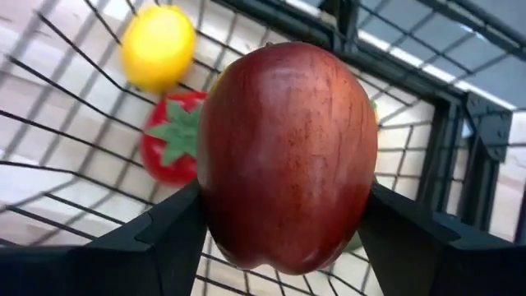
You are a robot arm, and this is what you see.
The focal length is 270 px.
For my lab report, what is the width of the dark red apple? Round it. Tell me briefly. Close to 0.06 metres.
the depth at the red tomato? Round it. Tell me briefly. I'd estimate 0.17 metres.
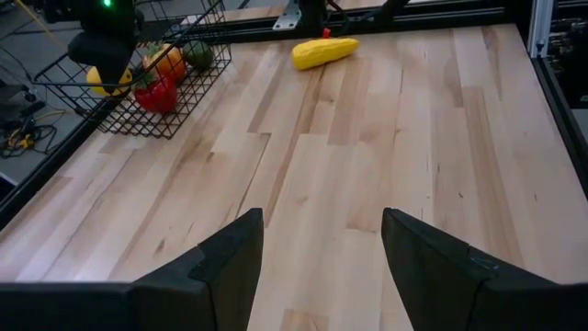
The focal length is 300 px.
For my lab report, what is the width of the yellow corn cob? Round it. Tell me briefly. Close to 0.04 metres.
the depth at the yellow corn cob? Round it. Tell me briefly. I'd estimate 0.52 metres.
